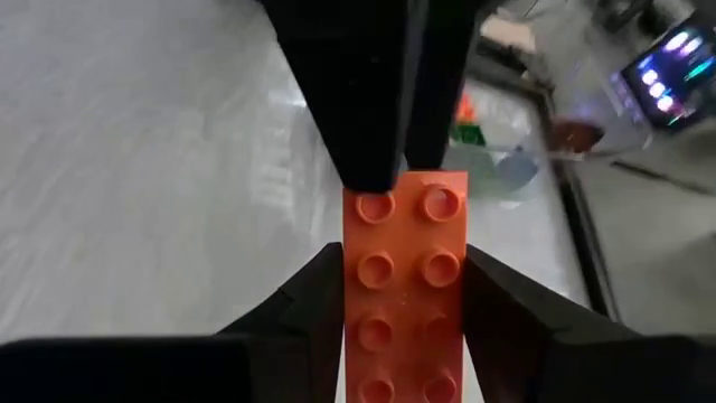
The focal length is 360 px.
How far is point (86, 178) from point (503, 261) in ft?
1.085

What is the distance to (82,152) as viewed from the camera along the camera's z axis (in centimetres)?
24.2

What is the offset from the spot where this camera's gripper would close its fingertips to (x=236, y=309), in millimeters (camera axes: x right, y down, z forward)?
(-88, 50, 122)

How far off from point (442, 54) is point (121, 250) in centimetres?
21.7

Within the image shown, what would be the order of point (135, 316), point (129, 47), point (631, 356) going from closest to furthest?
1. point (631, 356)
2. point (135, 316)
3. point (129, 47)

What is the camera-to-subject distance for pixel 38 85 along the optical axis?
25.2 cm

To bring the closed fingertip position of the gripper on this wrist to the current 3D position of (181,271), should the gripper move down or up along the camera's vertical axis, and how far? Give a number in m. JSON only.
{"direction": "down", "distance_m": 0.026}

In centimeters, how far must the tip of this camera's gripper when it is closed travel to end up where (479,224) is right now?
25.2

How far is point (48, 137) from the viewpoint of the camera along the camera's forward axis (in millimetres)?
239

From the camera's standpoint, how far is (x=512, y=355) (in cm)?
6.8

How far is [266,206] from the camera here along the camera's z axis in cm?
27.2

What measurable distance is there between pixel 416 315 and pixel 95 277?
207mm

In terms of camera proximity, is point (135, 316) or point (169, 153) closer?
point (135, 316)

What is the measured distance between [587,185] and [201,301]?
41.3 cm

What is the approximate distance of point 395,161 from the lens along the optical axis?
84mm

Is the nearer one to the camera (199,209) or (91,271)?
(91,271)

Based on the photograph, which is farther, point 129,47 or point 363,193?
point 129,47

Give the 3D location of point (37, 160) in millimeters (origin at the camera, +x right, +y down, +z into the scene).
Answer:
(-205, -26, 230)

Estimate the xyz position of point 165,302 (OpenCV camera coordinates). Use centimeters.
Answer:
(-11.7, 6.1, 21.9)

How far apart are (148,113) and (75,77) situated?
0.185 ft

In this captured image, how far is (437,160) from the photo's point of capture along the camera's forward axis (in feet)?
0.469

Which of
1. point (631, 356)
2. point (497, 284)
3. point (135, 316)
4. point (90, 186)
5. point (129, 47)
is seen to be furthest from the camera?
point (129, 47)

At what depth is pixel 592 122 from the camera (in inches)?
15.83

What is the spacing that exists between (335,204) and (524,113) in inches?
11.70

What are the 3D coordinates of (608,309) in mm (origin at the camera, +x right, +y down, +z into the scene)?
(232, 99, 334)

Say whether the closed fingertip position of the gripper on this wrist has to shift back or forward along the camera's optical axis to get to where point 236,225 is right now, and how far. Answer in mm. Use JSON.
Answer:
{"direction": "forward", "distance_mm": 148}

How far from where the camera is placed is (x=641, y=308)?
389 mm
